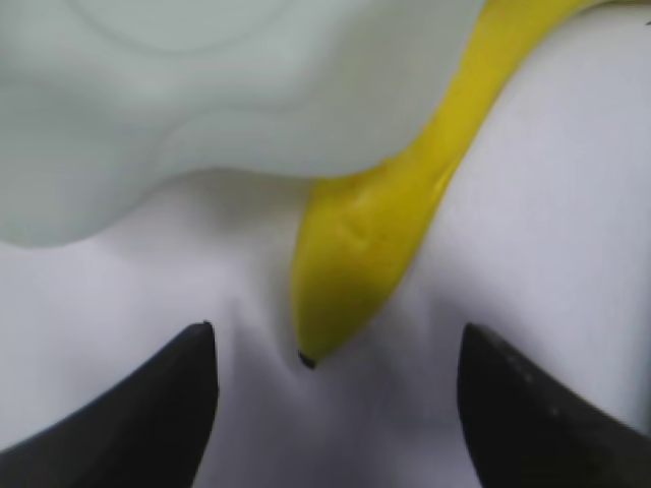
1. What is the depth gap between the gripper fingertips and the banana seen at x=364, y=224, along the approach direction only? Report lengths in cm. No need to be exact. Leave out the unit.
2
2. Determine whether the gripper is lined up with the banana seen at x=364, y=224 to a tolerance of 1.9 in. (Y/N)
Y
